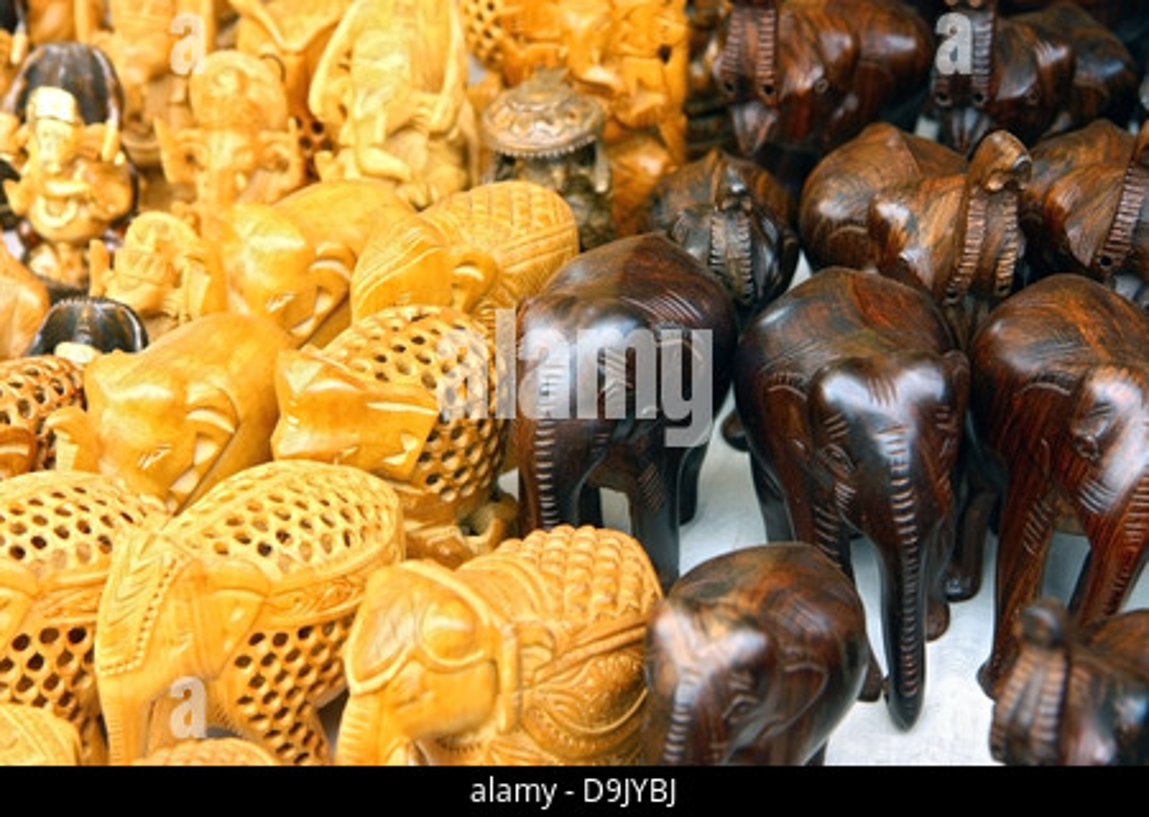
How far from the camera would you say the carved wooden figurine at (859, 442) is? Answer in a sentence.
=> The camera sees the carved wooden figurine at (859, 442) at a depth of 570 mm.
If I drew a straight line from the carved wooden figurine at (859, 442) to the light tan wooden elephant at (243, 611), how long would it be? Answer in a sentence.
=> The Euclidean distance from the carved wooden figurine at (859, 442) to the light tan wooden elephant at (243, 611) measures 134 mm.
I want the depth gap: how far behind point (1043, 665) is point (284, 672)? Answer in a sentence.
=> Compared with point (1043, 665), point (284, 672) is farther from the lens by 81 mm.
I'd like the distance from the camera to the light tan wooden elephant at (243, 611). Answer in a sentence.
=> The light tan wooden elephant at (243, 611) sits 559 mm from the camera.
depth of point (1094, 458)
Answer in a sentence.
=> As far as I can tell, point (1094, 458) is 577 mm from the camera.
